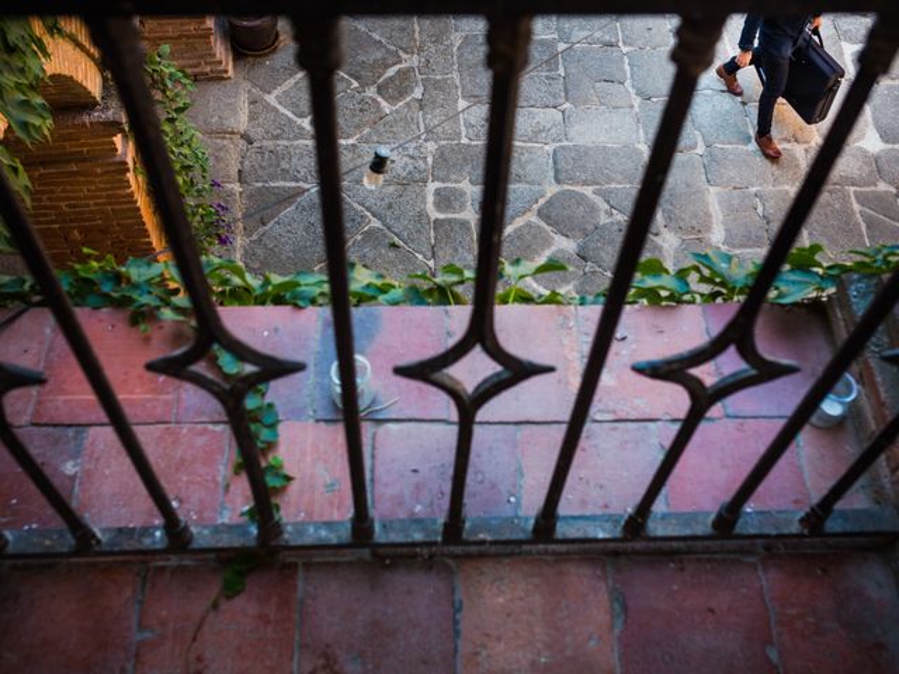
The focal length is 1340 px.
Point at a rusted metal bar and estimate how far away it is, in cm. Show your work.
Pixel: (631, 246)
Edge pixels: (542, 537), (711, 14)
Size in pixels = √((711 - 542)² + (537 - 14)²) = 550 px
True size ≈ 88.1 cm
Depth = focal length · true size / size in pixels = 1340 · 88.1 / 550 = 214.6 cm
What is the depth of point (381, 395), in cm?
332.9
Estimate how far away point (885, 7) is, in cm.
198.8
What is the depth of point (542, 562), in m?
2.963
